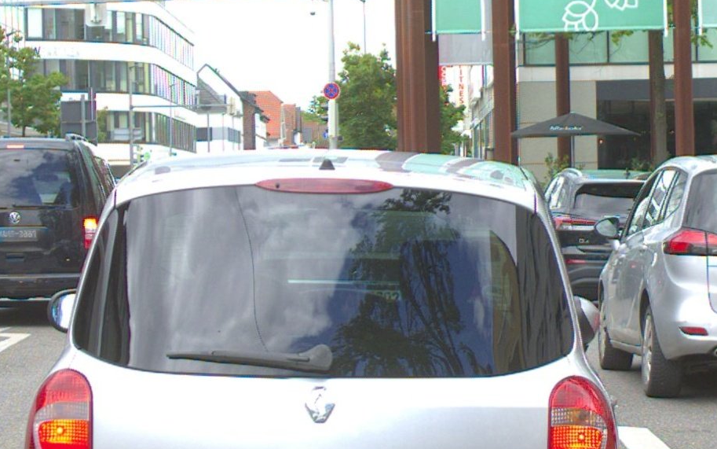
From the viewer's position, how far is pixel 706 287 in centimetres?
1750

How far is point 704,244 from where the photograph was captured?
58.0 feet

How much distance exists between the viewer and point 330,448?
6824mm

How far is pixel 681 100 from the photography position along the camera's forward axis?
70.7 metres

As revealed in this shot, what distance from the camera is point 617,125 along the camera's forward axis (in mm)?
75104

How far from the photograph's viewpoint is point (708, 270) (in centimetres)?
1754

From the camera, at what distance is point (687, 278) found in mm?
17742

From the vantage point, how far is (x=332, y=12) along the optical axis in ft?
214

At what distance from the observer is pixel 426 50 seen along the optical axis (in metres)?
70.6

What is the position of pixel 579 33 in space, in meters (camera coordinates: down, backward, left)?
(-5.07, -71.81, -5.91)
